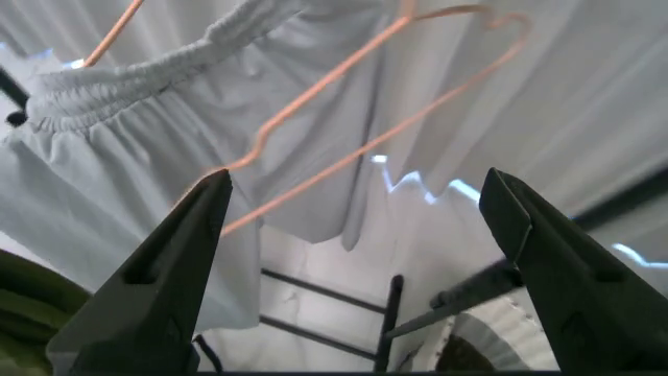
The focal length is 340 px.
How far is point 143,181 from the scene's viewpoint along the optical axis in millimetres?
298

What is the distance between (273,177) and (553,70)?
779 mm

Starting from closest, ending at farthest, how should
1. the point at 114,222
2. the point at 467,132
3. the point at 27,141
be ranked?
the point at 27,141, the point at 114,222, the point at 467,132

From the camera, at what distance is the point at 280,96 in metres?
0.34

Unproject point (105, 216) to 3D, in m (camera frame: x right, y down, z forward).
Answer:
(-0.211, 0.029, 0.310)

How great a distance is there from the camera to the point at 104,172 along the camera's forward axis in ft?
0.89

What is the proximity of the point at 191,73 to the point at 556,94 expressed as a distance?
0.93 meters

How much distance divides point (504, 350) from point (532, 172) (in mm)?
600

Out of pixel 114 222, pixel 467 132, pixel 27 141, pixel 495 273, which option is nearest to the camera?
pixel 27 141

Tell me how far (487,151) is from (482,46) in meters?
0.41

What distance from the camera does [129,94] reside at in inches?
10.10

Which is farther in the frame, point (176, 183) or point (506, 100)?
point (506, 100)

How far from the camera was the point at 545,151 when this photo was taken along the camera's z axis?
1044mm

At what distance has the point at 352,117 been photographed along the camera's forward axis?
1.389ft

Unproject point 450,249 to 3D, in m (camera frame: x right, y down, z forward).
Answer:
(0.437, 0.236, 1.265)

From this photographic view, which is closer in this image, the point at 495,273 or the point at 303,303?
the point at 495,273

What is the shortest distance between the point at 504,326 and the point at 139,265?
88.6cm

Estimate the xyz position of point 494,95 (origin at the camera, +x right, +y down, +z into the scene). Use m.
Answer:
(0.441, -0.248, 0.927)

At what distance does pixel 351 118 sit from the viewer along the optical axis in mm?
424

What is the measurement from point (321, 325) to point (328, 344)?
59 millimetres

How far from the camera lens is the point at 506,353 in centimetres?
83.5

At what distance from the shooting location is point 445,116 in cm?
104.5
